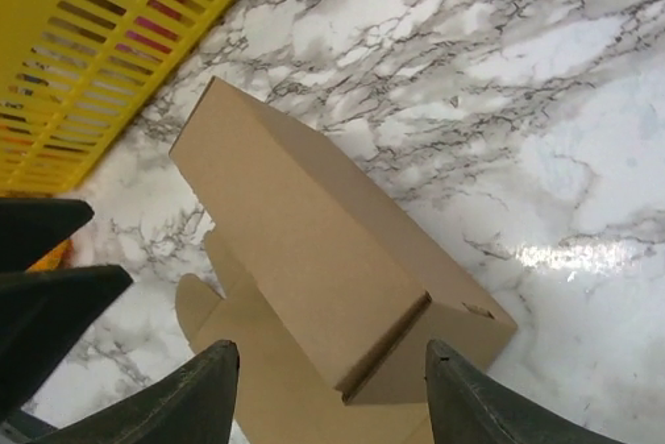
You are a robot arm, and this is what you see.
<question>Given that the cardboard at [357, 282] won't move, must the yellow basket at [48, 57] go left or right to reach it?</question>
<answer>right</answer>
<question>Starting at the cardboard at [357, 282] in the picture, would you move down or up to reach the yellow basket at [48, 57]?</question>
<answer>up</answer>
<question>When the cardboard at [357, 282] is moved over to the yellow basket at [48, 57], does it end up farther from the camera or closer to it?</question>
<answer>farther</answer>
